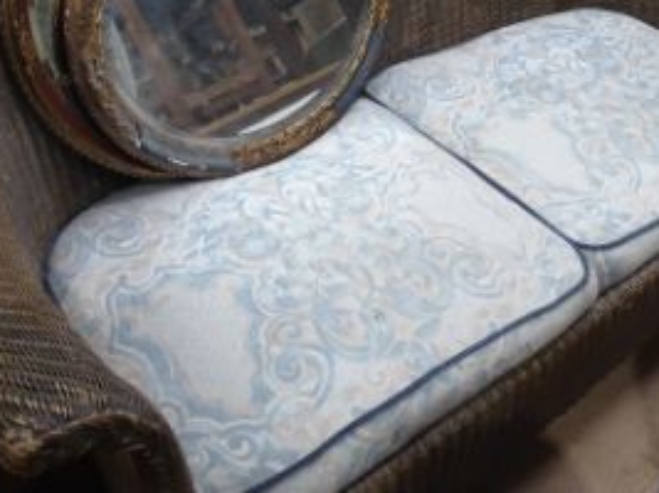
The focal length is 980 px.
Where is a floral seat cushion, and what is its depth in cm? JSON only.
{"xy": [312, 311], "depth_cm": 107.7}
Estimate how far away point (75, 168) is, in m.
1.219
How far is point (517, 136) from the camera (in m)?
1.352
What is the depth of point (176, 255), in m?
1.133
